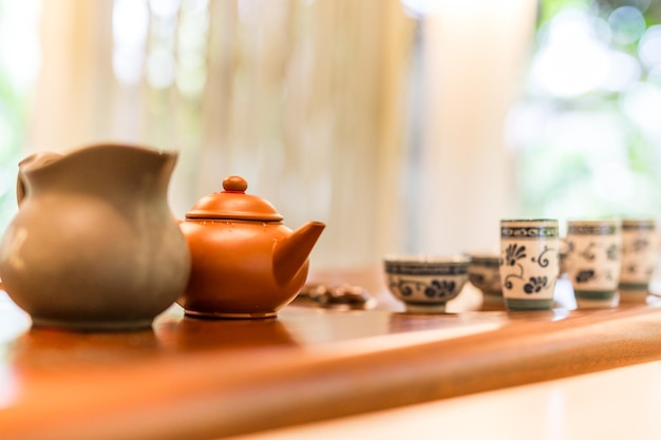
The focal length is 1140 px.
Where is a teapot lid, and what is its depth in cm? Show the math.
Position in the image: (233, 204)
Endpoints: (193, 205), (275, 208)
Apparent size = sqrt((275 - 193)**2 + (208 - 205)**2) = 82 px
Real size ~ 4.7 cm
Distance from the camera = focal length * real size / apparent size = 1140 * 4.7 / 82 = 65.3 cm
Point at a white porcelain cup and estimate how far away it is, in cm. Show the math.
Position in the image: (529, 263)
Endpoints: (528, 309), (530, 220)
Apparent size = sqrt((530 - 528)**2 + (309 - 220)**2) = 89 px
Real size ~ 5.8 cm
Distance from the camera = focal length * real size / apparent size = 1140 * 5.8 / 89 = 74.3 cm
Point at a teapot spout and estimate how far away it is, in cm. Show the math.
Position in the image: (295, 251)
Endpoints: (276, 280), (317, 222)
Apparent size = sqrt((317 - 276)**2 + (280 - 222)**2) = 71 px
Real size ~ 3.9 cm
Distance from the camera = focal length * real size / apparent size = 1140 * 3.9 / 71 = 62.6 cm
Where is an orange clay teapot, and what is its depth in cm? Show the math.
Position in the image: (243, 255)
Endpoints: (239, 176), (247, 318)
Apparent size = sqrt((247 - 239)**2 + (318 - 176)**2) = 142 px
Real size ~ 7.8 cm
Distance from the camera = focal length * real size / apparent size = 1140 * 7.8 / 142 = 62.6 cm
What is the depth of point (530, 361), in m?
0.574
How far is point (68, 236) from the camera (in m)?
0.553
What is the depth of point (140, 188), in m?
0.572
